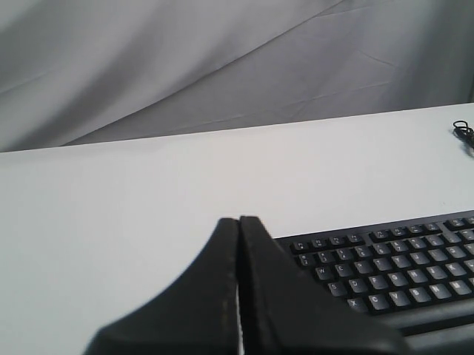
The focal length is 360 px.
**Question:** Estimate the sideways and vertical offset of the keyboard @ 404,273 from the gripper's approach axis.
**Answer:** 15.1 centimeters right; 14.0 centimeters down

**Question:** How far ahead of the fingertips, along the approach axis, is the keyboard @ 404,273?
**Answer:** roughly 17.6 centimeters

